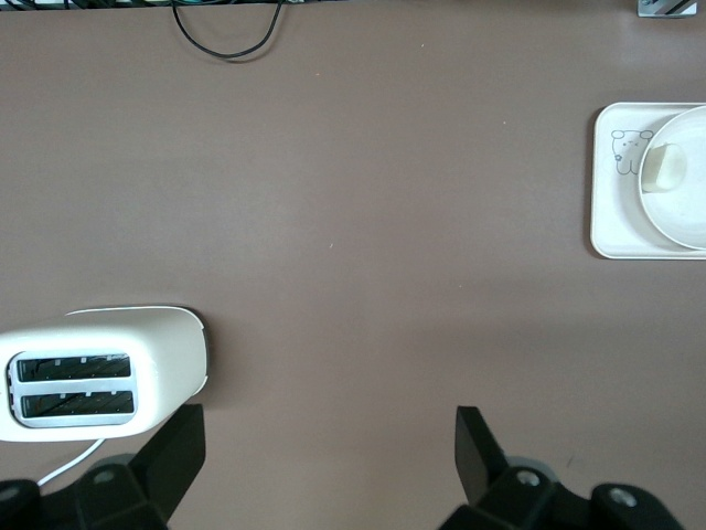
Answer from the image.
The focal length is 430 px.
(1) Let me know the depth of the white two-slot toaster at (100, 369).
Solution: 50.9 centimeters
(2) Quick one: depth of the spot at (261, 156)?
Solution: 61.3 centimeters
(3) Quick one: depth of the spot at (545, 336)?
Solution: 62.6 centimeters
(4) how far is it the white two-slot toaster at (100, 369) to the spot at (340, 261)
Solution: 33.2 centimeters
